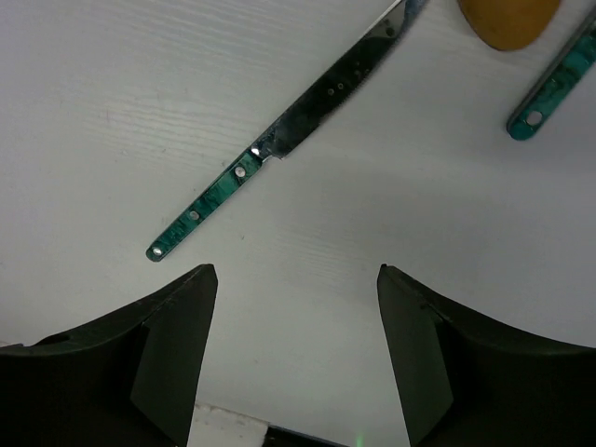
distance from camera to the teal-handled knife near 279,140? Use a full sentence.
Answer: The depth of the teal-handled knife near 279,140 is 0.196 metres.
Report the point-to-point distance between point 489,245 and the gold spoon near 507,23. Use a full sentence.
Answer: A straight line from point 489,245 to the gold spoon near 507,23 would be 0.121 metres long.
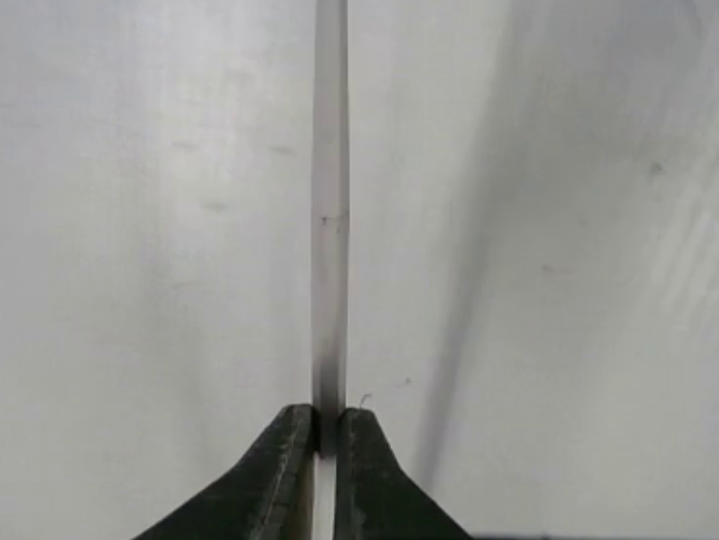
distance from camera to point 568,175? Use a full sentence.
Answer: The depth of point 568,175 is 0.208 metres.
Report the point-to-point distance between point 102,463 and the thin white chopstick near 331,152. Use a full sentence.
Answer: A straight line from point 102,463 to the thin white chopstick near 331,152 would be 0.156 metres long.
